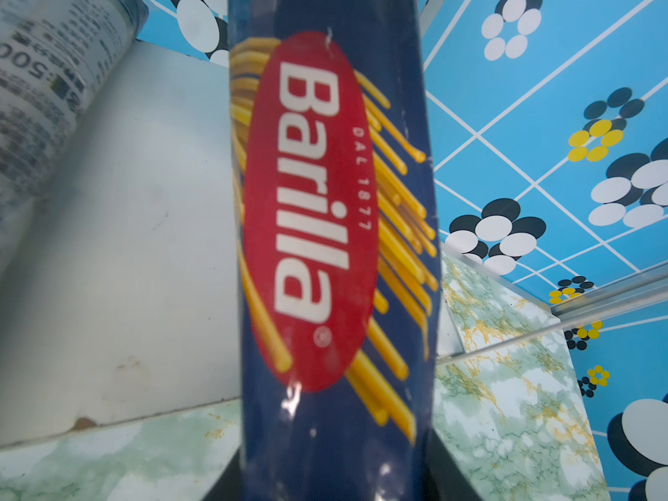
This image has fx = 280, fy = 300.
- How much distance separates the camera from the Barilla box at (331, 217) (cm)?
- about 6.4 cm
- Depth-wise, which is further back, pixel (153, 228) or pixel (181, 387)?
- pixel (153, 228)
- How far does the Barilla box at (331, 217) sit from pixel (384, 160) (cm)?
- about 2.0 cm
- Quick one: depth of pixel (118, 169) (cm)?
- about 12.5 cm
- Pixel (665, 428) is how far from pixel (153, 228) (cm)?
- about 65.8 cm
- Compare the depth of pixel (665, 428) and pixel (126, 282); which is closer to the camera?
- pixel (126, 282)
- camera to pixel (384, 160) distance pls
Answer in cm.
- about 6.9 cm
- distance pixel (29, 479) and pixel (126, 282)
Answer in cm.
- about 18.2 cm
